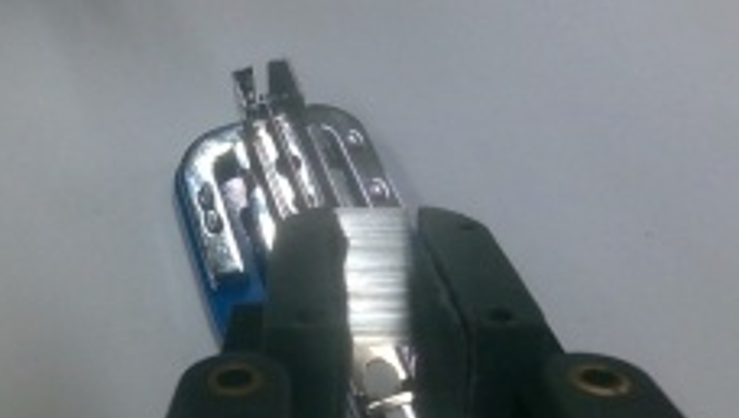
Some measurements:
From the camera, how far is pixel (x=377, y=202)? Answer in a sentence.
=> From the look of it, pixel (x=377, y=202) is 0.184 metres from the camera.
Is it the case that pixel (x=11, y=46) is closer to the camera than pixel (x=102, y=364)? (Y/N)
=> N
How far does the camera sit from pixel (x=390, y=170)? Answer in a sentence.
=> The depth of pixel (x=390, y=170) is 0.209 metres.
From where the camera is, is pixel (x=316, y=251) the more distant one compared to pixel (x=607, y=228)? (Y/N)
=> N
What distance is pixel (x=140, y=21) from the camera at? Answer in a sentence.
=> The estimated depth of pixel (x=140, y=21) from the camera is 0.238 metres.
